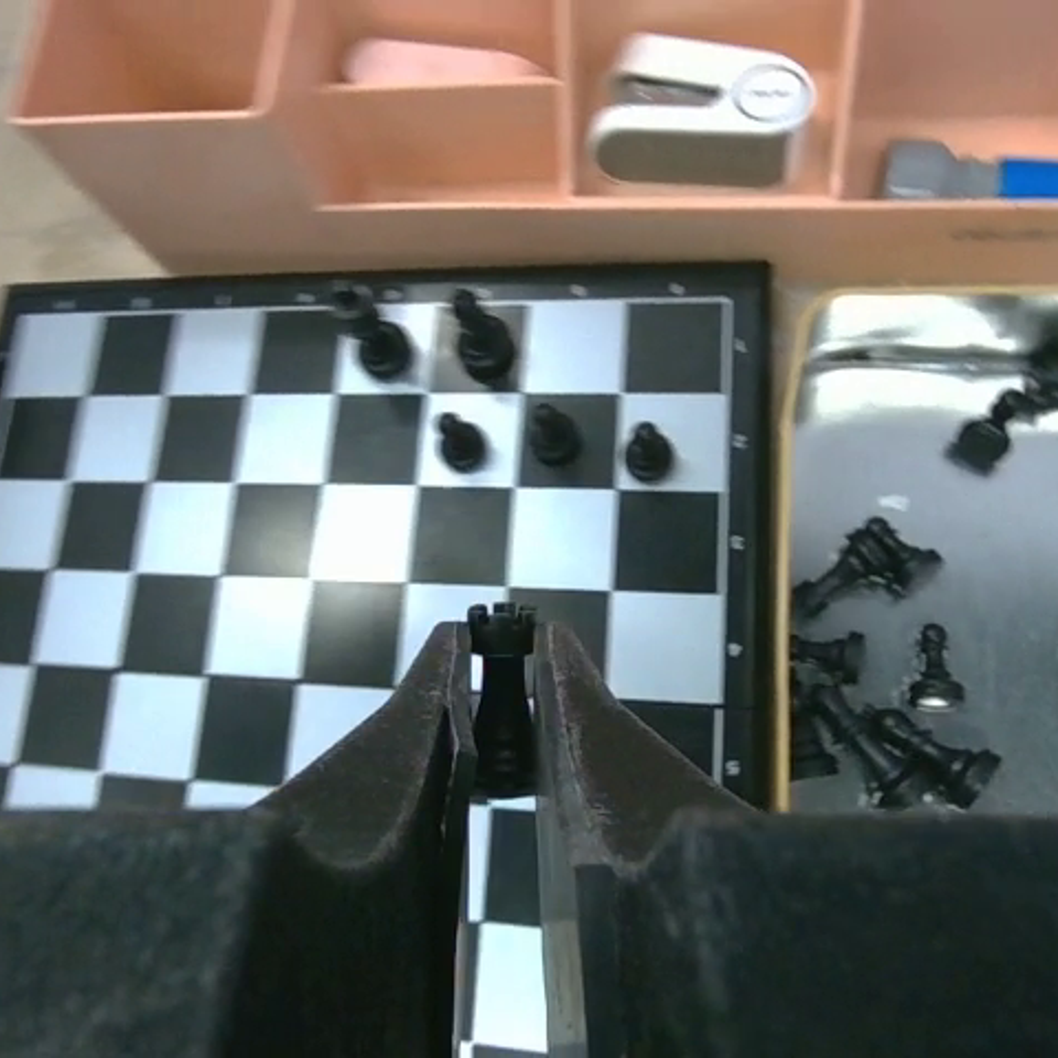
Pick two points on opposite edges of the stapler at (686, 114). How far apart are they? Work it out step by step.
Actual size: about 5.9 cm
Edge pixels: (610, 103), (800, 132)
Size in pixels = sqrt((800 - 610)^2 + (132 - 103)^2) = 192 px
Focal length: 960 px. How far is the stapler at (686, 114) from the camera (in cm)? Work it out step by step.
Distance = focal length * actual size / size in pixels = 960 * 5.9 / 192 = 29.5 cm
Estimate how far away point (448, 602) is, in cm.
29.3
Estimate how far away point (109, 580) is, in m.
0.316
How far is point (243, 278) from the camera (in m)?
0.337
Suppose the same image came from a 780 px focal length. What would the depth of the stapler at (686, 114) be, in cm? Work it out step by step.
Distance = focal length * actual size / size in pixels = 780 * 5.9 / 192 = 24.0 cm
